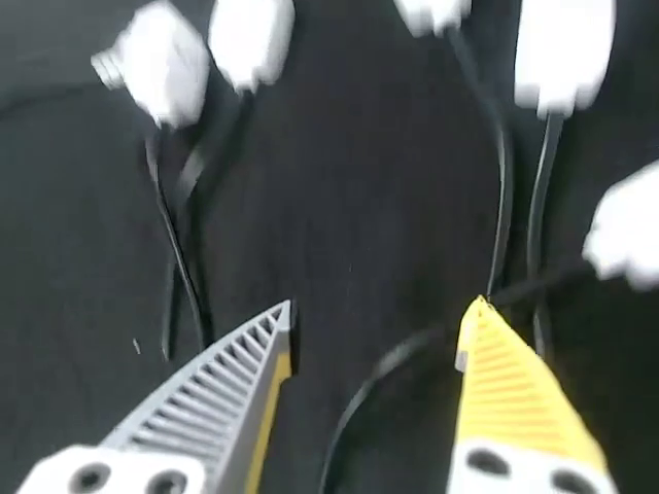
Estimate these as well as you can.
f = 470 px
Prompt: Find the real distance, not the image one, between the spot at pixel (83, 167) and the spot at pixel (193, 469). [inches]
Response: About 8.1 in, straight-line.

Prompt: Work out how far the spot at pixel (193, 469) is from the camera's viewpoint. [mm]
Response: It's about 71 mm away.

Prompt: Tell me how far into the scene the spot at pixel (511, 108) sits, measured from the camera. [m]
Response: It's about 0.180 m away.

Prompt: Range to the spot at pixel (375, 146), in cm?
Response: 19.1 cm.

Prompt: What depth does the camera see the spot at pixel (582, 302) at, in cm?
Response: About 15.0 cm from the camera.

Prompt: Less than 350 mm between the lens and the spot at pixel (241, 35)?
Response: yes

